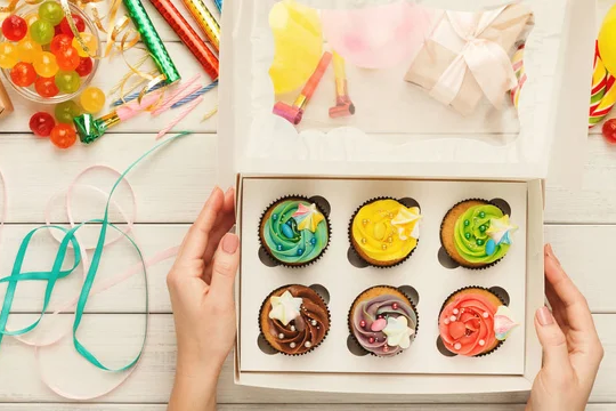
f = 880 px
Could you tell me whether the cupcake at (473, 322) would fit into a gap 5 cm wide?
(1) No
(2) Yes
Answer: (1)
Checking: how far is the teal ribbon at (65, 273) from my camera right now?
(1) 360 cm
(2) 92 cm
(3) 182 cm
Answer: (2)
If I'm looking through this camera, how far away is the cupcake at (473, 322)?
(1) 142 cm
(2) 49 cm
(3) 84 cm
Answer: (3)
